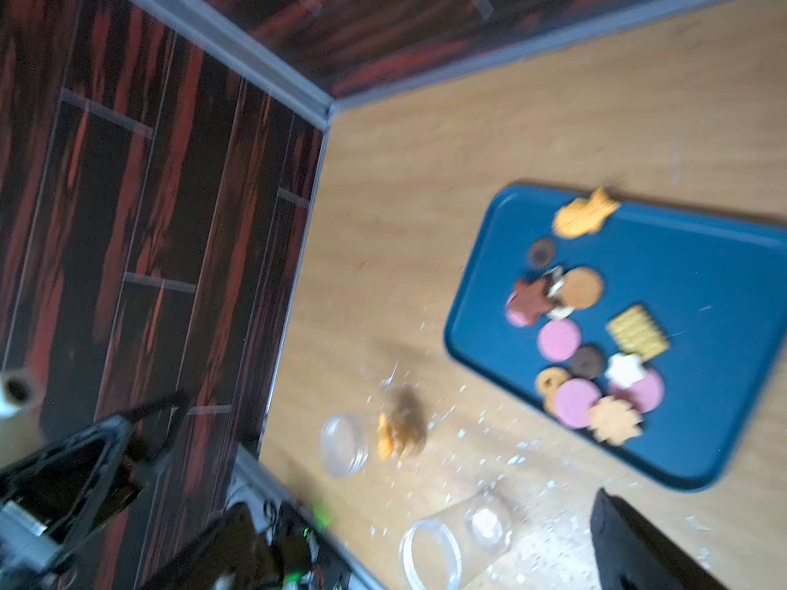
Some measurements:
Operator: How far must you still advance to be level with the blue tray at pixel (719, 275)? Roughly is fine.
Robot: About 0.23 metres.
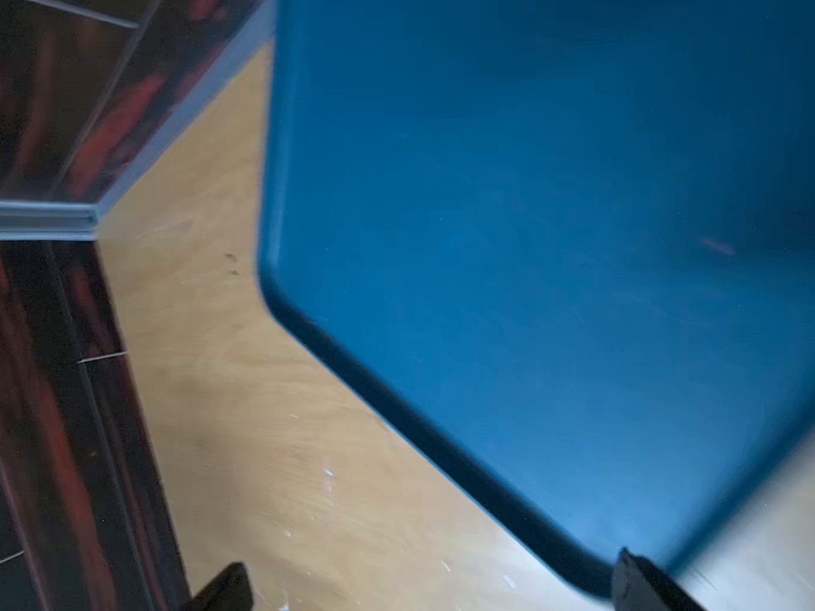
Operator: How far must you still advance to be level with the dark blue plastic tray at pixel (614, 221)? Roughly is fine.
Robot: About 0.10 metres.
